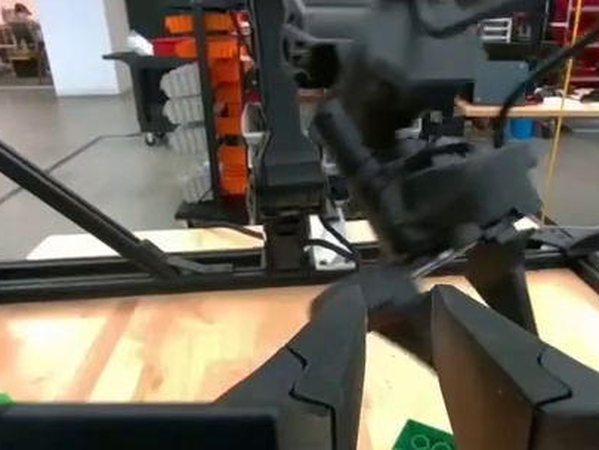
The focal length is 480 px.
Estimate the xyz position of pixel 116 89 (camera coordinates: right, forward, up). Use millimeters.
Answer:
(-1907, 5222, 1424)

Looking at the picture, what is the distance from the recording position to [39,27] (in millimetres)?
5151

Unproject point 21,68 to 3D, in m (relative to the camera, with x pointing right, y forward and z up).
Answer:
(-2.916, 5.339, 1.652)

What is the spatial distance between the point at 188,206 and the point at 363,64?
8.427 feet

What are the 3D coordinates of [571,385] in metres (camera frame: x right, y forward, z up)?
(0.035, 0.058, -0.021)

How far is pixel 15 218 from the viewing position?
294.0 centimetres

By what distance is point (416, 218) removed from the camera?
27.2 cm

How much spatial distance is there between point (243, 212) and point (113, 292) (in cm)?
200.4

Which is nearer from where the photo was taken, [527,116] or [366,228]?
[366,228]

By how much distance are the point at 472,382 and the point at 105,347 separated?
484mm

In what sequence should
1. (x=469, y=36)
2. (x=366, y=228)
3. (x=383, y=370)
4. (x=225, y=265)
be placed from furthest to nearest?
(x=366, y=228) → (x=225, y=265) → (x=383, y=370) → (x=469, y=36)

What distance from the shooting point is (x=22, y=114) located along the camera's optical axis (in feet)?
16.32

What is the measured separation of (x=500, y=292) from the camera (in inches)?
11.96

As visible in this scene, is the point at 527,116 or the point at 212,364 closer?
the point at 212,364

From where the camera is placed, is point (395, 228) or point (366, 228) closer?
point (395, 228)

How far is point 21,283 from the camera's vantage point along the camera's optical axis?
582 mm

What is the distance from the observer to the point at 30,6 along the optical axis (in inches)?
200.44

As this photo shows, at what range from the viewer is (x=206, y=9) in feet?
7.34

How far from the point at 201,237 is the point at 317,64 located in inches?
17.17

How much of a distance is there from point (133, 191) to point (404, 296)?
10.142 ft

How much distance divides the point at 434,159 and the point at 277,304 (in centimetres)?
31.9

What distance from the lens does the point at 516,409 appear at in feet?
0.20

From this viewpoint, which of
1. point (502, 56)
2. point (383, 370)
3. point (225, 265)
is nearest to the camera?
point (383, 370)
